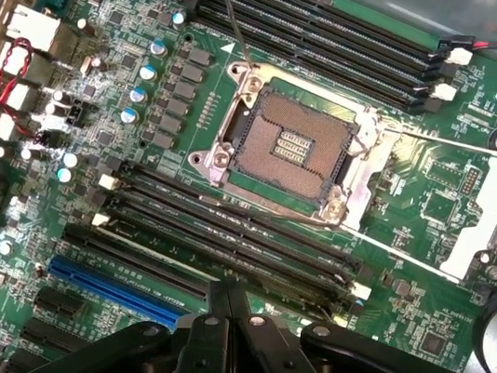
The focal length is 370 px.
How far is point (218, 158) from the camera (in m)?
0.206
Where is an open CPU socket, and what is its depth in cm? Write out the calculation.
Location: (292, 148)
Opposite edges: (224, 117), (368, 180)
Apparent span = sqrt((368 - 224)**2 + (180 - 117)**2) = 157 px
Real span ~ 8.6 cm
Depth = focal length * real span / apparent span = 370 * 8.6 / 157 = 20.3 cm
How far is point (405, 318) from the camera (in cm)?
21.0
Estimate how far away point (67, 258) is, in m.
0.215
